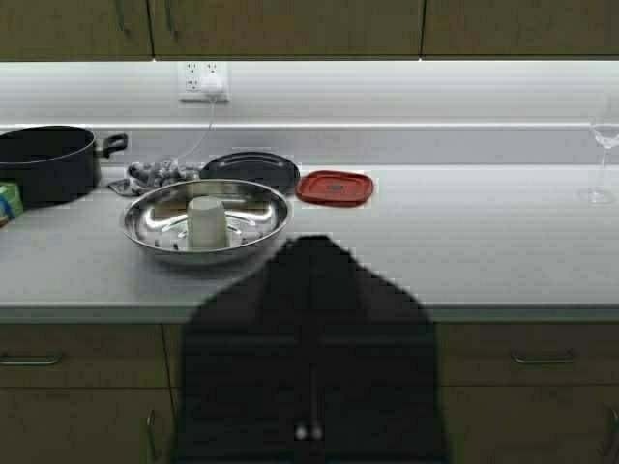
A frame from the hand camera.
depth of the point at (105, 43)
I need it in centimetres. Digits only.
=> 99.9
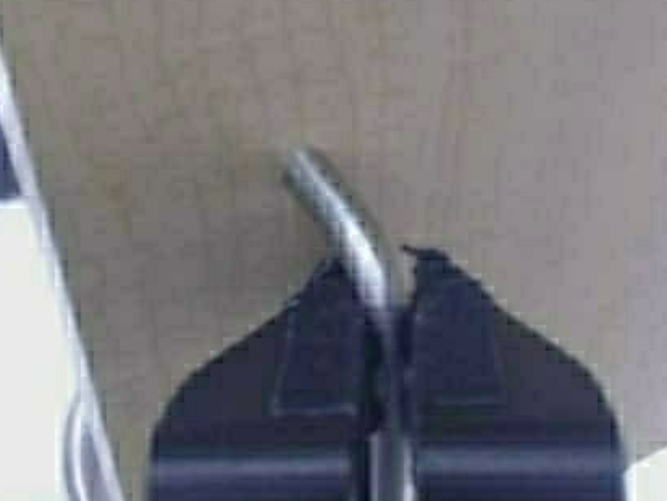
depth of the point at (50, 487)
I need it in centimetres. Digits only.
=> 64.1
